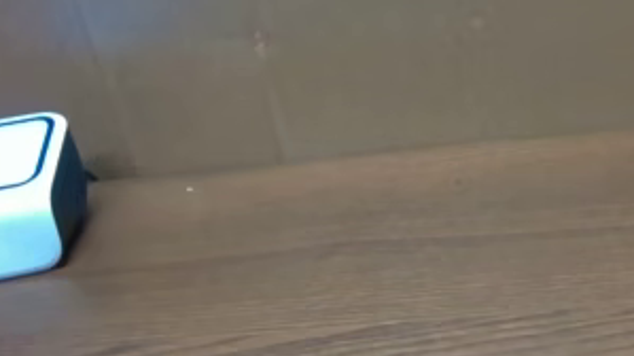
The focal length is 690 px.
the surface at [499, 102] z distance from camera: 616 mm.
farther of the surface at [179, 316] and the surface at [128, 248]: The surface at [128, 248].
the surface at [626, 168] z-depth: 532 mm.
